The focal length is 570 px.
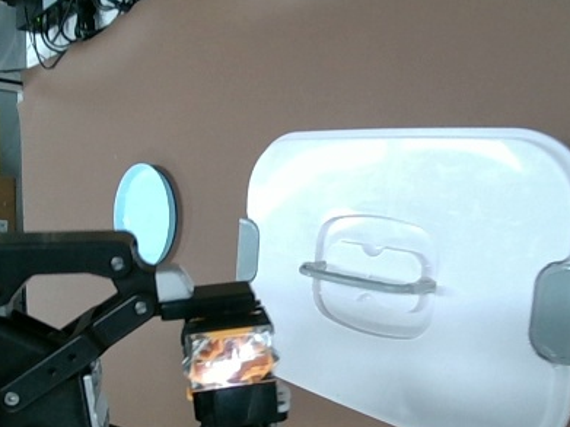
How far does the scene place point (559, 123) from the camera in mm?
512

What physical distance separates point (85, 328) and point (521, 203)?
0.290 metres

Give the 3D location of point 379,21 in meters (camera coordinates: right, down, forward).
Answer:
(0.109, -0.220, 0.661)

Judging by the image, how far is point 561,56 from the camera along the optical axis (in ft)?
1.683

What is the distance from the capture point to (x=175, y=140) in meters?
0.957

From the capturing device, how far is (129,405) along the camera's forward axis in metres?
1.056

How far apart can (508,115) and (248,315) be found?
41.2 centimetres

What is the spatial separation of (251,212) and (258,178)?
0.114ft

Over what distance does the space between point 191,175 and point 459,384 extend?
0.613 meters

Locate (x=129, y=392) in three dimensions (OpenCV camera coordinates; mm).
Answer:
(-297, 342, 1057)

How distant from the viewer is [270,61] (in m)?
0.794

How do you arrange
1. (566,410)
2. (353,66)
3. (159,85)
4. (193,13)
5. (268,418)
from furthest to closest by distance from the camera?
(159,85)
(193,13)
(353,66)
(566,410)
(268,418)

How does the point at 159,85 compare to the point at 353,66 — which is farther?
the point at 159,85

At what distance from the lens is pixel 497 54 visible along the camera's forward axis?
55.7cm

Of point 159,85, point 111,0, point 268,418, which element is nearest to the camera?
point 268,418

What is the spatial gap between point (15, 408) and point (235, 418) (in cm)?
8.5

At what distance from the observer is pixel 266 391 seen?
225 millimetres

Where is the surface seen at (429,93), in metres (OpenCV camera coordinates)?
(0.155, -0.127, 0.611)

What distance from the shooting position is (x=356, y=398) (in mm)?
479

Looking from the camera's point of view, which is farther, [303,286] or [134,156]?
[134,156]

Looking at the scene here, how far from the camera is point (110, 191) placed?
3.675 ft

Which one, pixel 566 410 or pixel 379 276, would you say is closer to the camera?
pixel 566 410

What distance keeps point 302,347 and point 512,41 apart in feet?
1.165
